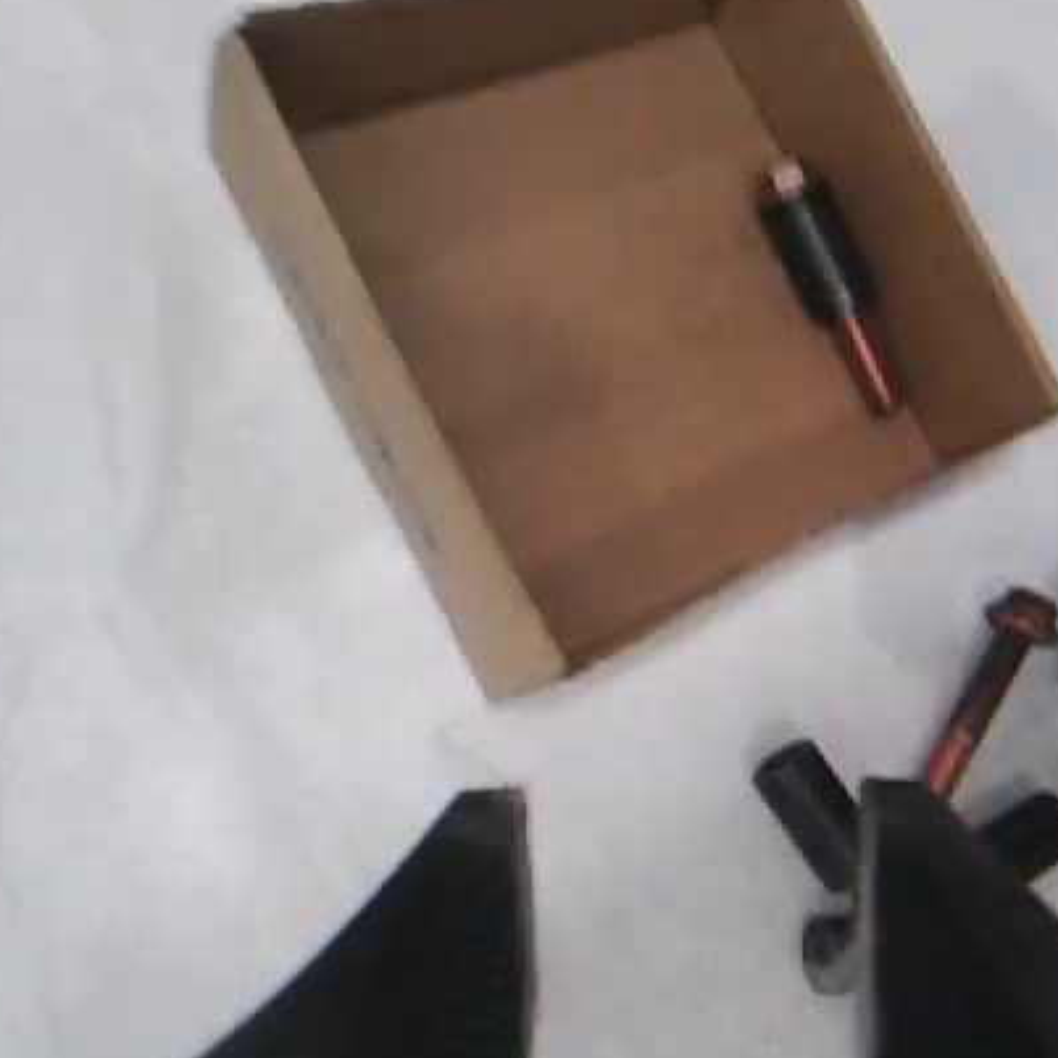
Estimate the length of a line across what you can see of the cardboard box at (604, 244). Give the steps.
Real size ≈ 15.3 cm
Edges: (330, 387), (900, 91)
Size in pixels = √((900 − 330)² + (387 − 91)²) = 642 px
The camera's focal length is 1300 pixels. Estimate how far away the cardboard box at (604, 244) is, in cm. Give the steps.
Depth = focal length × real size ÷ size in pixels = 1300 × 15.3 ÷ 642 = 31.0 cm
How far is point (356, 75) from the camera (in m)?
0.297
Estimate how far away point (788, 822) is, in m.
0.306
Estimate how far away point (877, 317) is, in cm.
35.0
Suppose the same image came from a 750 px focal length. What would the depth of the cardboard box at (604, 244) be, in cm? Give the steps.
Depth = focal length × real size ÷ size in pixels = 750 × 15.3 ÷ 642 = 17.9 cm
